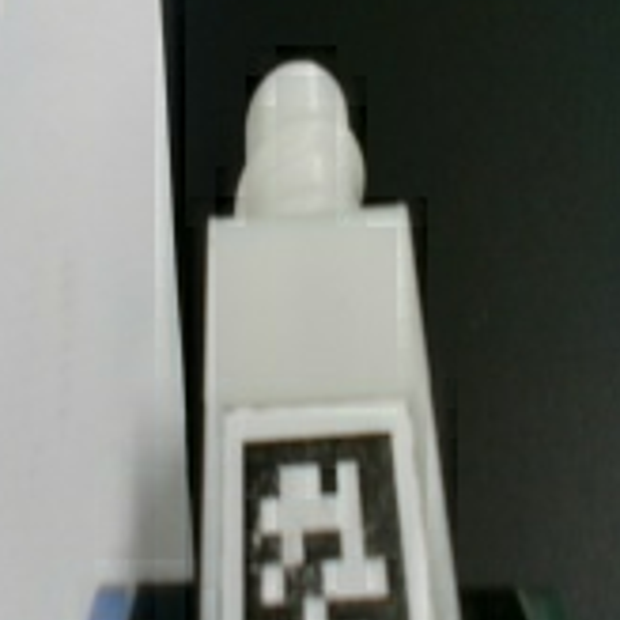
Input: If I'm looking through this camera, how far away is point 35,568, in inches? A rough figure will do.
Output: 4 inches
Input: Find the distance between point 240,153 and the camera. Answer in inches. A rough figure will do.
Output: 5 inches
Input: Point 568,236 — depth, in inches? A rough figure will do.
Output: 5 inches
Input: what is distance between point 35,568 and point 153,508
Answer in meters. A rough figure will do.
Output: 0.02 meters
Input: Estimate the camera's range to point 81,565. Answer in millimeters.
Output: 105 millimeters
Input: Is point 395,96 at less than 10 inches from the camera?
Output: yes
